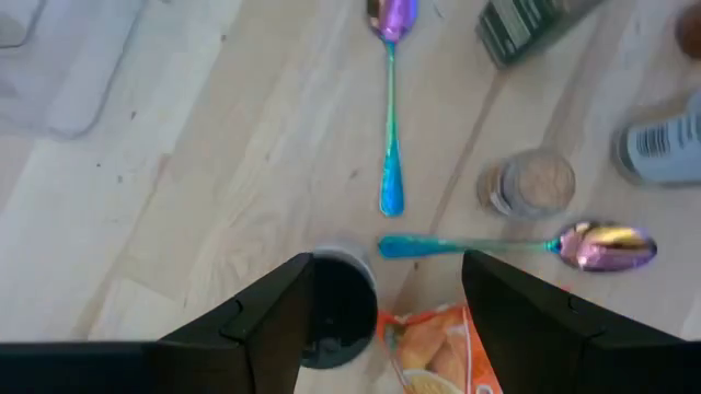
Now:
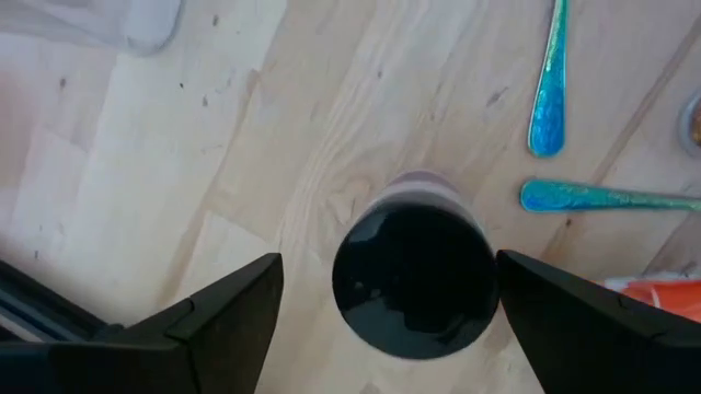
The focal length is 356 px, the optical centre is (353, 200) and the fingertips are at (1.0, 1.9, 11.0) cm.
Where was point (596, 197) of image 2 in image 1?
[431, 244]
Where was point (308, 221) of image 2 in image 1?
[211, 278]
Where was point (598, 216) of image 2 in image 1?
[435, 258]
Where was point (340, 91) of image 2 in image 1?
[237, 171]
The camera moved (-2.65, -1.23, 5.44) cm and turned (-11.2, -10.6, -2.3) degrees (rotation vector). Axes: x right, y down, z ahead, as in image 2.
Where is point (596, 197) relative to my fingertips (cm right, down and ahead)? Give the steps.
Match in image 1: (431, 244)
Lens distortion: small
With the camera's turn undone = (431, 244) rotated by (11.2, 10.6, 2.3) degrees = (503, 179)
Disparity in x = 503 − 596 = -93 px
Pixels from centre = 503 − 353 = 150 px
Depth = (focal length × move right − pixels from centre × move ahead) / disparity = (356 × (-2.65) − 150 × 5.44) / (-93) = (-943.4 − 816) / (-93) = -1759.4 / (-93) = 18.9 cm
Right of the camera ≈ 13.1 cm
Down from the camera ≈ -0.2 cm
From the fingertips = (right, down, depth) − fingertips = (13.1, -0.2, 18.9) − (1.0, 1.9, 11.0) = (12.1, -2.1, 7.9) cm
Between the fingers? no
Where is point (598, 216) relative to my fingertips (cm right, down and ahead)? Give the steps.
Match in image 1: (435, 258)
Lens distortion: small
With the camera's turn undone = (435, 258) rotated by (11.2, 10.6, 2.3) degrees = (506, 194)
Disparity in x = 506 − 598 = -92 px
Pixels from centre = 506 − 353 = 153 px
Depth = (focal length × move right − pixels from centre × move ahead) / disparity = (356 × (-2.65) − 153 × 5.44) / (-92) = (-943.4 − 832.32) / (-92) = -1775.72 / (-92) = 19.3 cm
Right of the camera ≈ 13.5 cm
Down from the camera ≈ 0.8 cm
From the fingertips = (right, down, depth) − fingertips = (13.5, 0.8, 19.3) − (1.0, 1.9, 11.0) = (12.5, -1.1, 8.3) cm
Between the fingers? no
